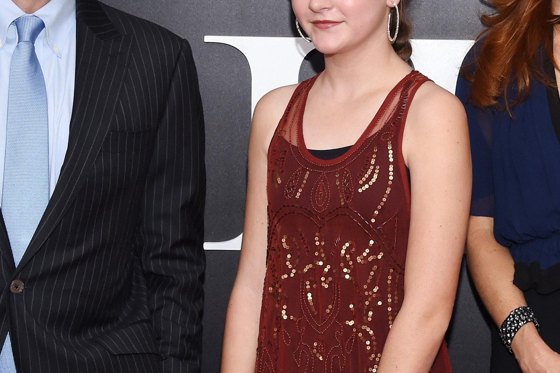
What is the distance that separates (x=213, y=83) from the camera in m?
2.92

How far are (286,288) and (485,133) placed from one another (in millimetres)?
584

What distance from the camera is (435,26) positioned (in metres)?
2.79

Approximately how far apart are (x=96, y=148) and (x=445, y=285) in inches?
29.4

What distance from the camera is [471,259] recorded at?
2.22 metres

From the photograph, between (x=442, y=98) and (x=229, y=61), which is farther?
(x=229, y=61)

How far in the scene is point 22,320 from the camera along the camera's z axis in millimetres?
1997

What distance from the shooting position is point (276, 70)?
2858 millimetres

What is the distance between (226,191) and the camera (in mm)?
2950

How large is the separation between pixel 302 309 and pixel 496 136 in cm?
60

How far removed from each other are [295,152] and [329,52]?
21 cm

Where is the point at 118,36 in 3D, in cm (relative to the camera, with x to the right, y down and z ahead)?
(-34, -32, 218)

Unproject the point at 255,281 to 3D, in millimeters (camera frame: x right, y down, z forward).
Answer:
(-49, 198, 2109)

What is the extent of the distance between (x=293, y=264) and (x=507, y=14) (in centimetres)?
82

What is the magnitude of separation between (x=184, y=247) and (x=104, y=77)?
0.40 m

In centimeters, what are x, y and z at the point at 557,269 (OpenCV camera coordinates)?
(59, 18, 207)

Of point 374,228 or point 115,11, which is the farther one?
point 115,11

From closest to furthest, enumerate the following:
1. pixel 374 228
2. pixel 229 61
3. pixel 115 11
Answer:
pixel 374 228
pixel 115 11
pixel 229 61

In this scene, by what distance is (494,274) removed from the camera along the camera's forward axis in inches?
84.7

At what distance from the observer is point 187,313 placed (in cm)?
220

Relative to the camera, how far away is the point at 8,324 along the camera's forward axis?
6.61ft

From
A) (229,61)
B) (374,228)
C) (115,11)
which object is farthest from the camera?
(229,61)
